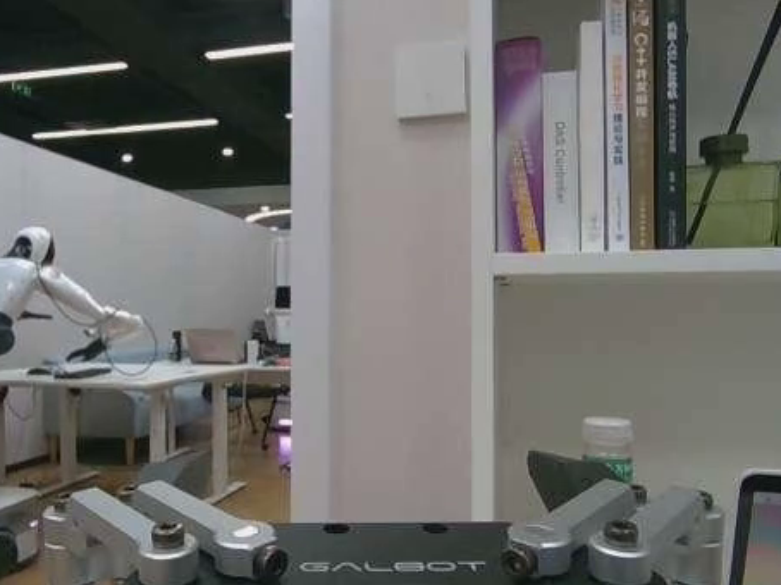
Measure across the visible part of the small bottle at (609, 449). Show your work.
True size ≈ 3.8 cm
Edge pixels: (584, 449), (630, 449)
Apparent size = 630 − 584 = 46 px
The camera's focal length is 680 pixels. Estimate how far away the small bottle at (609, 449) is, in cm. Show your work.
Distance from the camera = focal length × true size / apparent size = 680 × 3.8 / 46 = 56.2 cm
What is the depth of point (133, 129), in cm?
675.9
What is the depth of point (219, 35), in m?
6.010
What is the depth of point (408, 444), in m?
0.838
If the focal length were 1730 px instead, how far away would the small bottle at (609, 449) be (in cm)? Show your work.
Distance from the camera = focal length × true size / apparent size = 1730 × 3.8 / 46 = 142.9 cm
